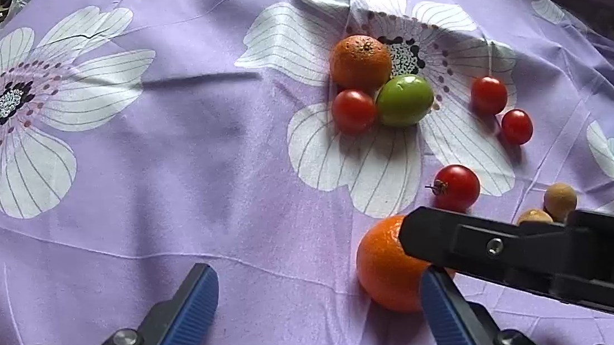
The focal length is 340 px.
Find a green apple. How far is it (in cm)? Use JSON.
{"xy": [404, 102], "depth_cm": 20.5}
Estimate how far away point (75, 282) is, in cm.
13.4
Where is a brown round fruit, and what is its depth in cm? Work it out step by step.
Location: (360, 61)
Endpoints: (331, 56), (391, 70)
Span in pixels = √((391 − 331)² + (70 − 56)²) = 62 px
Physical span ≈ 4.1 cm
Distance = focal length × physical span ÷ span in pixels = 340 × 4.1 ÷ 62 = 22.5 cm
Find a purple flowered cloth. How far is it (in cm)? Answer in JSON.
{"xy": [143, 127], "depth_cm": 18.9}
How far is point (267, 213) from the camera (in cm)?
15.1
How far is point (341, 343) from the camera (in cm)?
12.9
